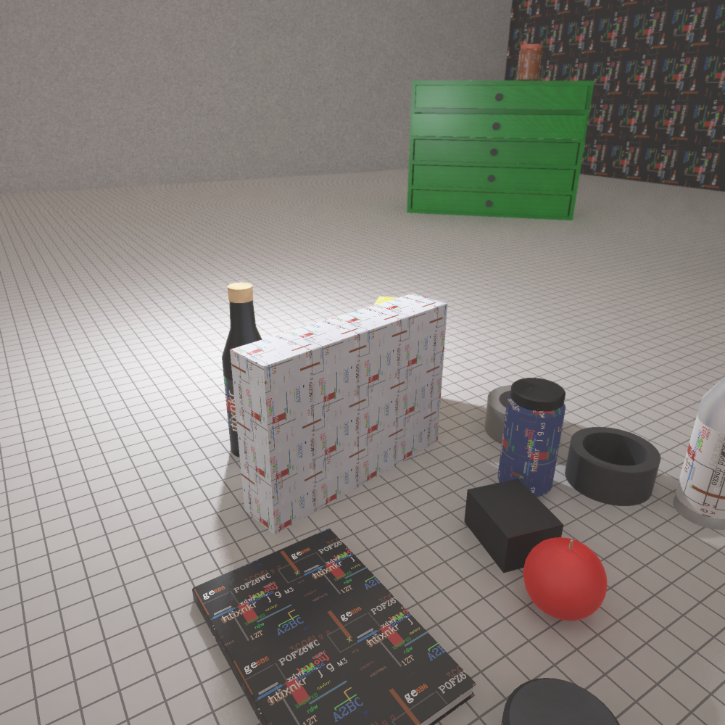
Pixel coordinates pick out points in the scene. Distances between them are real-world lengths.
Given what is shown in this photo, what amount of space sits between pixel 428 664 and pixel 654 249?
5.941 ft

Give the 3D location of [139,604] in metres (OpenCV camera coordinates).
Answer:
(-0.212, 0.230, 0.555)

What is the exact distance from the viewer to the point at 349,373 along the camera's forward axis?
64.8 centimetres

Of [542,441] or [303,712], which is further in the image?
[542,441]

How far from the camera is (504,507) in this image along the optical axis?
61.9cm

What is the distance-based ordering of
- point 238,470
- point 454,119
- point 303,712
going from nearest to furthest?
point 303,712
point 238,470
point 454,119

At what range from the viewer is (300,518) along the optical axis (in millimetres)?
665

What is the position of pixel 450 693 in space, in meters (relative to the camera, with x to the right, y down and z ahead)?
(0.069, 0.261, 0.459)

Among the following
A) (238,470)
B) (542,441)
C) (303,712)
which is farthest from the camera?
(238,470)

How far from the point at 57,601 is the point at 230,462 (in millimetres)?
264

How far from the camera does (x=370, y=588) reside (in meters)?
0.557

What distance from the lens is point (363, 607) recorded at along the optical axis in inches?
21.11

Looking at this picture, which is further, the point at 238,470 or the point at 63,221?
the point at 63,221

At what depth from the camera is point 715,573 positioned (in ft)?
1.963

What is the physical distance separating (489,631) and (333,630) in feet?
0.464

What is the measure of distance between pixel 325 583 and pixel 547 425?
0.986 ft

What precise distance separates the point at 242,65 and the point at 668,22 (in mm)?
2403

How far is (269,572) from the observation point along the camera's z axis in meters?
0.575

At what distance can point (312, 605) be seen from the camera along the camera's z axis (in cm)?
53.7

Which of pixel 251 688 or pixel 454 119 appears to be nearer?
pixel 251 688

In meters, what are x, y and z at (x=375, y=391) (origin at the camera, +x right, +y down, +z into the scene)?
(0.015, 0.034, 0.691)

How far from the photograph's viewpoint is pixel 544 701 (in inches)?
16.97

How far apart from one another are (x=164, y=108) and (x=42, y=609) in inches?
123.72
